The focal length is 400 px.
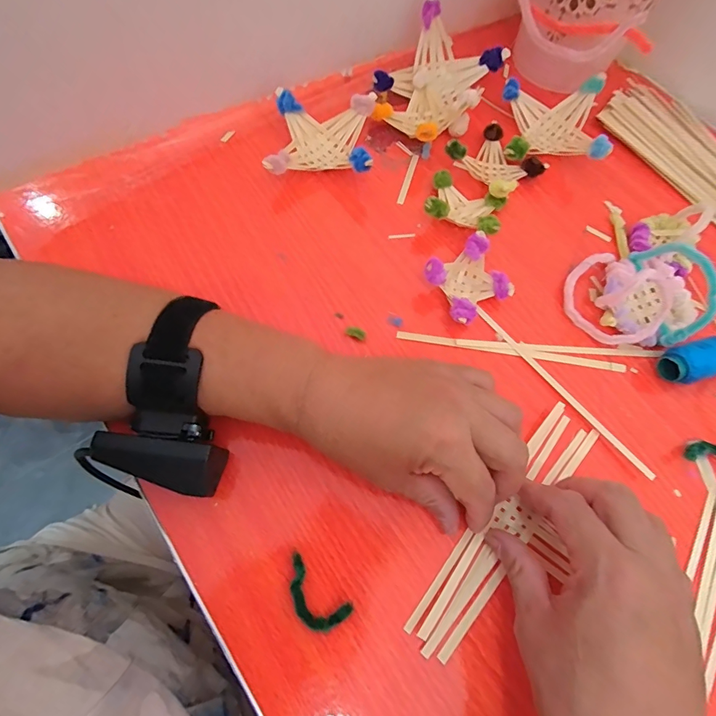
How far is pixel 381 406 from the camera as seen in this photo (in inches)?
8.19

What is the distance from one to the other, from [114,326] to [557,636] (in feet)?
0.853

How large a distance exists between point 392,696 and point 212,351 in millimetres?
212

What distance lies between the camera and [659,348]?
0.977ft

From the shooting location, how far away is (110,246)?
313mm

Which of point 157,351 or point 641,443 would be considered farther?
point 641,443

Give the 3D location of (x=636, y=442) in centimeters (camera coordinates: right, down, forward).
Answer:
(19.2, 5.8, 27.6)

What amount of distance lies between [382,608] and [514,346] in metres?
0.194

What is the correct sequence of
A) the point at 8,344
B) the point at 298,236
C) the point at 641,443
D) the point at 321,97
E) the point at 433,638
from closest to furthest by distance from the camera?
1. the point at 8,344
2. the point at 433,638
3. the point at 641,443
4. the point at 298,236
5. the point at 321,97

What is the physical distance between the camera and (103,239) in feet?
1.044

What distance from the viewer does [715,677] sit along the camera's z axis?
23.0 cm

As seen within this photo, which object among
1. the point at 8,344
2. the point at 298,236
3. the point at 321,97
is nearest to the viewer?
the point at 8,344

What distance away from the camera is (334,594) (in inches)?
9.23

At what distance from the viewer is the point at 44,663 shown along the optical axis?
6.51 inches

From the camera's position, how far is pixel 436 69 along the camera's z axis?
15.30 inches

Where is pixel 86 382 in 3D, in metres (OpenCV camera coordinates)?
(-0.141, 0.013, 0.208)

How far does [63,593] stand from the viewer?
0.262 m

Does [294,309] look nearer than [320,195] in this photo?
Yes

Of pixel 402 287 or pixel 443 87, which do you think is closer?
pixel 402 287

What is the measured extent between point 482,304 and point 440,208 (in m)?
0.079

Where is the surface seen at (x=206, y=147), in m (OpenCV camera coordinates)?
(-0.134, -0.185, 0.354)

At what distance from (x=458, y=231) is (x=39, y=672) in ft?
1.190

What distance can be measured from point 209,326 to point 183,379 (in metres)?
0.032
